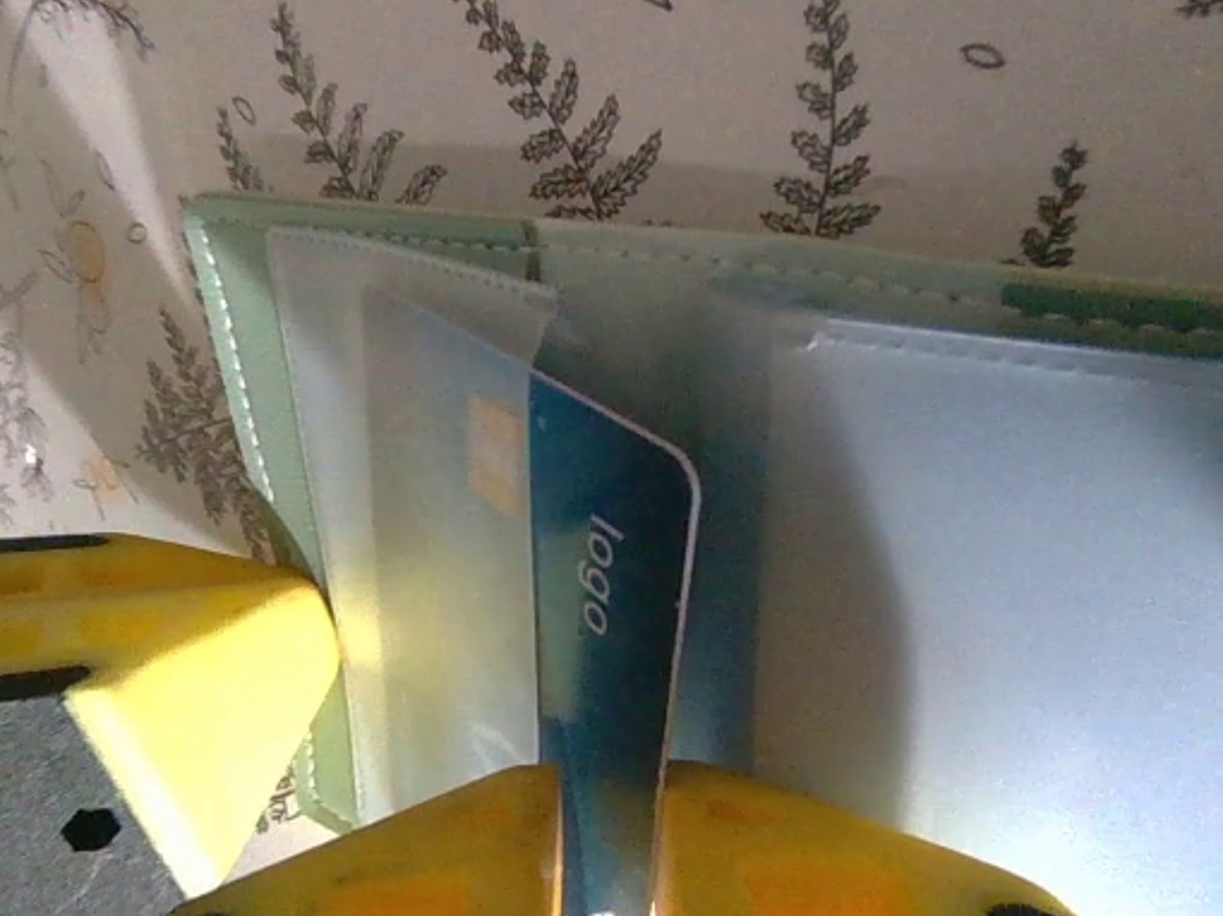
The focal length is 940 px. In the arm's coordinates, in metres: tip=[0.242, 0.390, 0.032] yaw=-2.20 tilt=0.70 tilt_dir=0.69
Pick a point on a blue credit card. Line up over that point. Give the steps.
Blue credit card: pixel (612, 574)
Where the gripper would land: (608, 807)
Error right in the image ≈ 0.002 m
Error up in the image ≈ 0.026 m
Image right, in the arm's axes = (cos(yaw), sin(yaw)) = (cos(-2.20), sin(-2.20)) = (-0.589, -0.808)
Image up, in the arm's axes = (-sin(yaw), cos(yaw)) = (0.808, -0.589)
Move = error right × image right + error up × image up = 0.002 × (-0.589, -0.808) + 0.026 × (0.808, -0.589) = (0.020, -0.017) m
Target = tip + move = (0.242, 0.390) + (0.020, -0.017) = (0.262, 0.373) m
Length of the move = √(0.020² + (-0.017)²) = 0.026 m
Lined up before moving (within 0.02 m)? 0.026 ≥ 0.02, so no
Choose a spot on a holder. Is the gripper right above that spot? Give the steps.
Holder: pixel (243, 336)
Where the gripper would land: (608, 807)
Error right in the image ≈ -0.062 m
Error up in the image ≈ 0.041 m
Image right, in the arm's axes = (cos(yaw), sin(yaw)) = (cos(-2.20), sin(-2.20)) = (-0.589, -0.808)
Image up, in the arm's axes = (-sin(yaw), cos(yaw)) = (0.808, -0.589)
Move = error right × image right + error up × image up = -0.062 × (-0.589, -0.808) + 0.041 × (0.808, -0.589) = (0.070, 0.026) m
Target = tip + move = (0.242, 0.390) + (0.070, 0.026) = (0.312, 0.416) m
Length of the move = √(0.070² + 0.026²) = 0.075 m
Lined up (within 0.02 m)? 0.075 ≥ 0.02, so no
